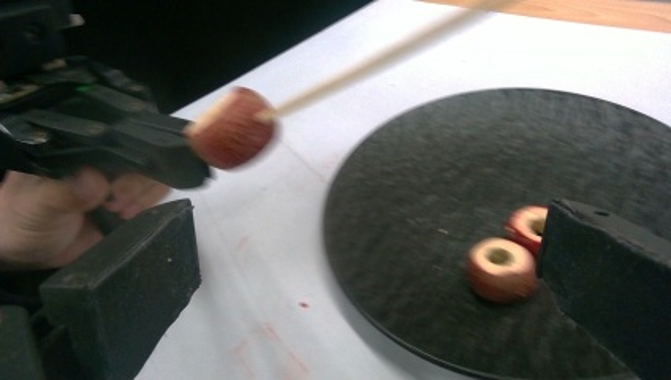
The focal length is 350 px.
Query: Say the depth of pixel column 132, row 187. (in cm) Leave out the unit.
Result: 21.1
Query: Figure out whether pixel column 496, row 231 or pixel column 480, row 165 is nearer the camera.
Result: pixel column 496, row 231
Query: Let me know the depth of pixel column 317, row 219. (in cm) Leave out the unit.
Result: 25.8
